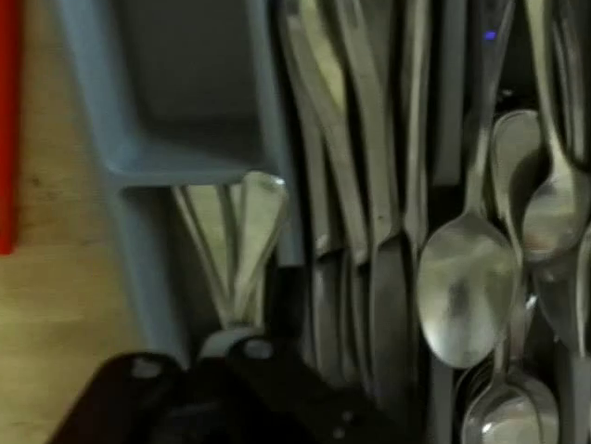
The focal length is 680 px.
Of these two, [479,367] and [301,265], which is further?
[479,367]

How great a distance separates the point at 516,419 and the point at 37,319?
9.69 inches

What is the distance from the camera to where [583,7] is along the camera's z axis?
0.787 ft

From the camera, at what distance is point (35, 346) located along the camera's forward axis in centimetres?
36.9

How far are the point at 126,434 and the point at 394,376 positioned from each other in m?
0.229

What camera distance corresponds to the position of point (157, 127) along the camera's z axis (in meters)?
0.285

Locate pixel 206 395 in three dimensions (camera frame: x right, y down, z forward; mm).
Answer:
(-15, 29, 116)

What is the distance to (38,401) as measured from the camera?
1.284 feet

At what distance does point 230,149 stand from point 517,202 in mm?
117

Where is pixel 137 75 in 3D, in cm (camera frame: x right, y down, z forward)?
(-6.3, -5.9, 27.7)

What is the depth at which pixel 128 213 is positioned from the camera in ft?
0.885

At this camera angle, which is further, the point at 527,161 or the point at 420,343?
the point at 420,343

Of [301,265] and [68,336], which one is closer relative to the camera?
[301,265]

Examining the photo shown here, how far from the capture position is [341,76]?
233 mm

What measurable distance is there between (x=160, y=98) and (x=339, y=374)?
151 mm

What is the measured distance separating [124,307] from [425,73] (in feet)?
0.653

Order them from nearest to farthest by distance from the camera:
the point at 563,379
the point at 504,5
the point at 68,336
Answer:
1. the point at 504,5
2. the point at 563,379
3. the point at 68,336

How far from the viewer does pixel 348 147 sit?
0.818 feet

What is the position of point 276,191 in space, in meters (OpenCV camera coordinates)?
(-0.007, -0.011, 0.248)

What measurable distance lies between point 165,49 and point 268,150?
6.7cm

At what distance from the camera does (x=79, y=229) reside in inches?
12.90

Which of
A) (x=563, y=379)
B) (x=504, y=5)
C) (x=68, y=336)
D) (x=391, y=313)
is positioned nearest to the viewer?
(x=504, y=5)

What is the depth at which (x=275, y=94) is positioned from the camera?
0.235 m
